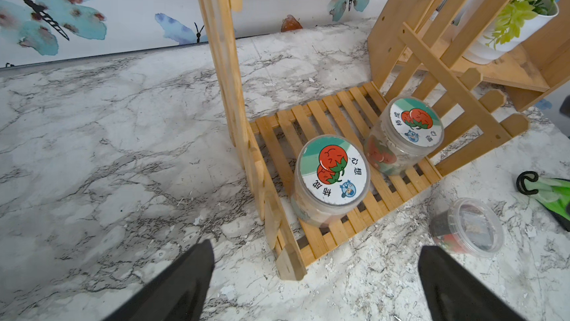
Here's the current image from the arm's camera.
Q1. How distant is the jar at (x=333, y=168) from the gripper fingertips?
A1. About 148 millimeters.

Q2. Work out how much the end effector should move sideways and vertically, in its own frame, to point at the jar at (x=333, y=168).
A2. Right 20 millimeters and down 57 millimeters.

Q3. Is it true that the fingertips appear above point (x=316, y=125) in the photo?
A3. No.

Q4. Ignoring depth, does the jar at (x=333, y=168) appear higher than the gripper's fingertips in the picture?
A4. Yes.

